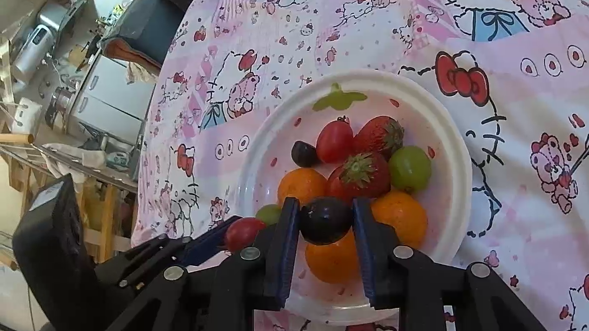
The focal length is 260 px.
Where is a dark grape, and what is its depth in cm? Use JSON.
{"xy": [325, 220], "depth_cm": 11.0}
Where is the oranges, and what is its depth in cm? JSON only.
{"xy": [331, 261], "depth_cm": 15.3}
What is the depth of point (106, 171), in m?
1.073
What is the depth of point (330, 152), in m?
0.202
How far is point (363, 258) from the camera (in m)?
0.081
